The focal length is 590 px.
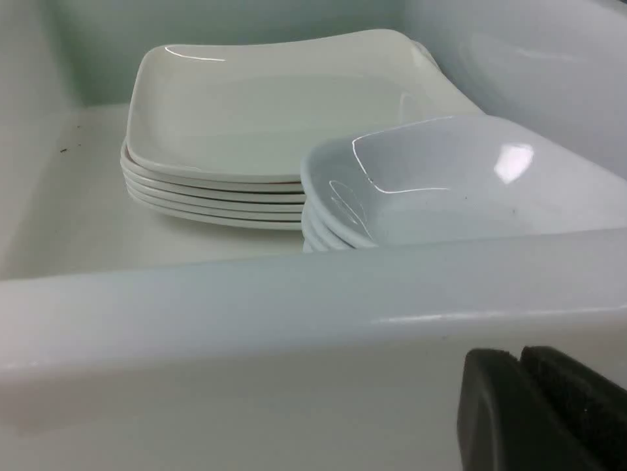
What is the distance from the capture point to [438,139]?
0.283m

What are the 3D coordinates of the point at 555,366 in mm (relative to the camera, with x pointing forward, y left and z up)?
(102, -41, -22)

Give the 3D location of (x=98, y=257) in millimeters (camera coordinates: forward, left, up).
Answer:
(368, 136, -14)

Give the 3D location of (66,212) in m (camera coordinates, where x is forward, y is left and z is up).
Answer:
(0.419, 0.178, 0.017)

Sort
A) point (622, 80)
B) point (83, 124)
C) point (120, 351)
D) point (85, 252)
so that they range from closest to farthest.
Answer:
point (120, 351) < point (622, 80) < point (85, 252) < point (83, 124)

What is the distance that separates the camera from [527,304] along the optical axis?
5.23 inches

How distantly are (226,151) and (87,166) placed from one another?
0.422 feet

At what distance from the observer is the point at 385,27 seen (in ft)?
1.891

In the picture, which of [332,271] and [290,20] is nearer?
[332,271]

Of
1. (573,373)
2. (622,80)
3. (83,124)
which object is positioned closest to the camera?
(573,373)

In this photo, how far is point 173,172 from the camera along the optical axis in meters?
0.355

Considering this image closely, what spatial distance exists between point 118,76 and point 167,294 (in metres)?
0.478

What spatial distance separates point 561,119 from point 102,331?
0.977 feet

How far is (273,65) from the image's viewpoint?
20.27 inches

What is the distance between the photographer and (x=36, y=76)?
0.470 metres

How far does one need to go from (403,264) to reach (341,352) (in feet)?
0.091

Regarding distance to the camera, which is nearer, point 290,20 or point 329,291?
point 329,291

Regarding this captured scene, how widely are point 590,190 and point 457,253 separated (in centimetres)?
12.3

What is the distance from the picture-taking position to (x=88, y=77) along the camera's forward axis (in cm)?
55.2

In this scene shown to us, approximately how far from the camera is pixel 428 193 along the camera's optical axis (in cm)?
27.4

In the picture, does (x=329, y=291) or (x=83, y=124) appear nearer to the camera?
(x=329, y=291)

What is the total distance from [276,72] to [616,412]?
0.461m

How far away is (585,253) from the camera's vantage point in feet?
0.476
